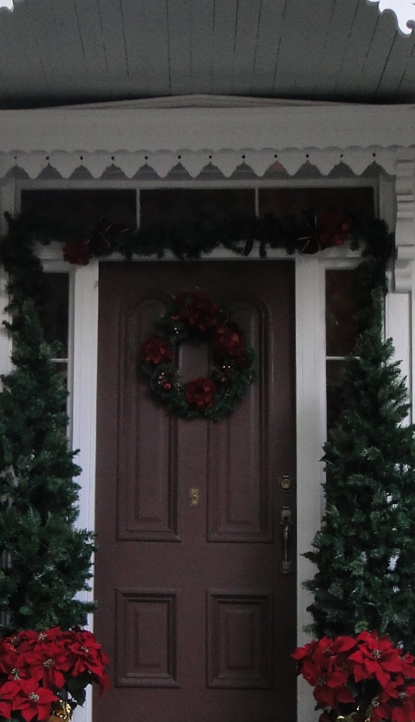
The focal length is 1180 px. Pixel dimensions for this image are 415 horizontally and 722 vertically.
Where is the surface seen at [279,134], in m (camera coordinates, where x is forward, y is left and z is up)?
(5.47, -0.33, 1.05)

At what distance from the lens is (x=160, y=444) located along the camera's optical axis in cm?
569

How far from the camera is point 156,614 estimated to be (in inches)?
220

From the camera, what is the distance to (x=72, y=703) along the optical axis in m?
4.75

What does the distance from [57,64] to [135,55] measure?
358 millimetres

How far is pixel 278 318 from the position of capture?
226 inches

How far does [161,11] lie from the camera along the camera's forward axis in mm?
4833

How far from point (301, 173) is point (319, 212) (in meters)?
0.22

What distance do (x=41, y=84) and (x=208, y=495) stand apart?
2099mm

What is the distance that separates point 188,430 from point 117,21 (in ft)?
6.35

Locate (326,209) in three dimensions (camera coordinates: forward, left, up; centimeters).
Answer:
(574, -58, 74)

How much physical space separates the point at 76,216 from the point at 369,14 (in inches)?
69.4

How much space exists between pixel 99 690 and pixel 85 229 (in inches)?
85.1

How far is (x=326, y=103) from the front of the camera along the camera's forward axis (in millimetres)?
5534

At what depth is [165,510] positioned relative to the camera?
565 cm

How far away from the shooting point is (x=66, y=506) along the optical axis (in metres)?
5.29

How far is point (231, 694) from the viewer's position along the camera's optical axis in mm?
5531

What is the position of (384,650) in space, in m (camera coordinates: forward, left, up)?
(4.53, -0.68, -1.11)
